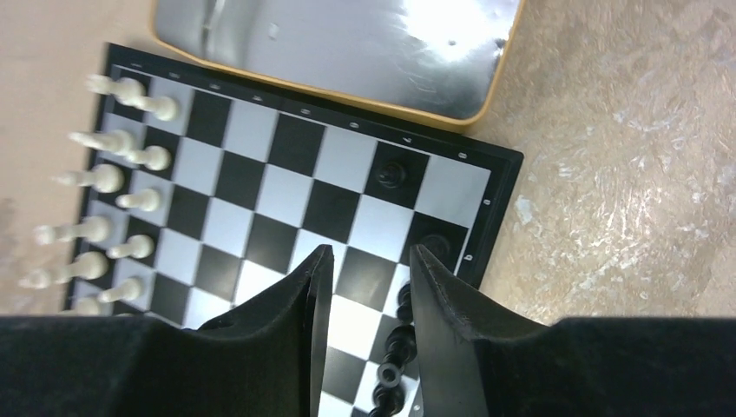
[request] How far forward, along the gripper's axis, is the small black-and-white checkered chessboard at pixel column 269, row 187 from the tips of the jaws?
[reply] About 77 millimeters, forward only.
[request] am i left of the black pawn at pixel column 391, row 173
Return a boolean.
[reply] true
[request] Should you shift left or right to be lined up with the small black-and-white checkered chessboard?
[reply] Left, no doubt.
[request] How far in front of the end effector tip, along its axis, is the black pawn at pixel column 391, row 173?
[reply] 59 millimeters along the approach axis.
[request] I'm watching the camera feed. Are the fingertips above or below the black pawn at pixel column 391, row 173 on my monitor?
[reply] The fingertips appear below the black pawn at pixel column 391, row 173 in the frame.
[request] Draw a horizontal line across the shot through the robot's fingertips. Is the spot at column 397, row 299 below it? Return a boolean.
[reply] True.
